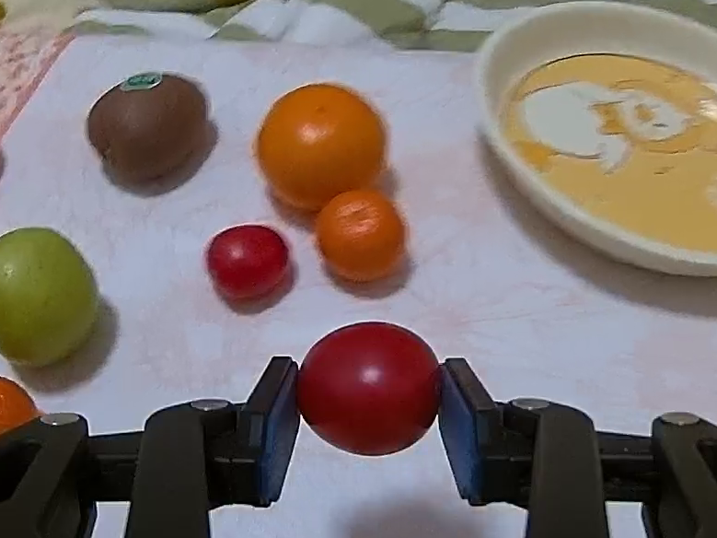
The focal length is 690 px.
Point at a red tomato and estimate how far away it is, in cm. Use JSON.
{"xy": [372, 378], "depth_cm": 12.8}
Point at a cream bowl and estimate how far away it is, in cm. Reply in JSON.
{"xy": [572, 29], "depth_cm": 38.3}
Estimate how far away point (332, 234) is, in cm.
27.5
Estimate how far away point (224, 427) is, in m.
0.10
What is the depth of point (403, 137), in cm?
34.9
